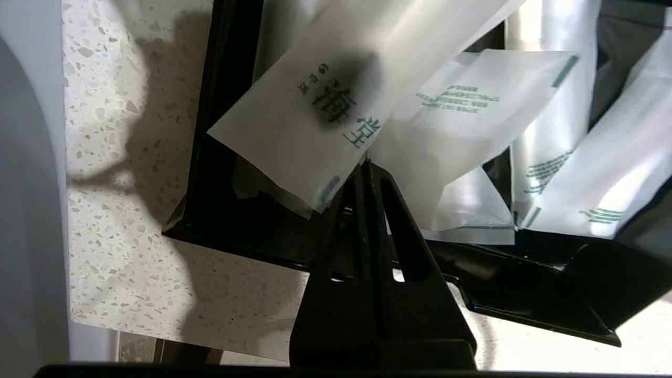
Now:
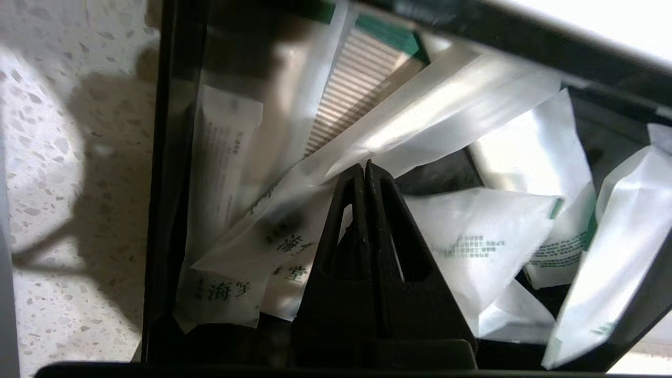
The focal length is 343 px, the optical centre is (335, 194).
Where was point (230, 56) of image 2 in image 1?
out of view
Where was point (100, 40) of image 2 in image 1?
out of view
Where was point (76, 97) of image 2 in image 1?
out of view
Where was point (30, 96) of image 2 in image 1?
out of view
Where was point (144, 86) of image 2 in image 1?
out of view
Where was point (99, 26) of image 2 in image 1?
out of view
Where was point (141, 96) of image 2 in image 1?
out of view
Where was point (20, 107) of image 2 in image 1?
out of view
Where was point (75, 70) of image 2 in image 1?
out of view
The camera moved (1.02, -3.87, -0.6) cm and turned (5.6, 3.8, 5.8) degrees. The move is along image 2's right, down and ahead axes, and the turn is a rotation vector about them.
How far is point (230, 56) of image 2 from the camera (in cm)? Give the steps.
Match in image 1: out of view, so can't triangulate
Depth ≈ 10.9 cm
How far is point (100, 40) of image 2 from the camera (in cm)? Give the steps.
Match in image 1: out of view, so can't triangulate
Depth ≈ 11.3 cm
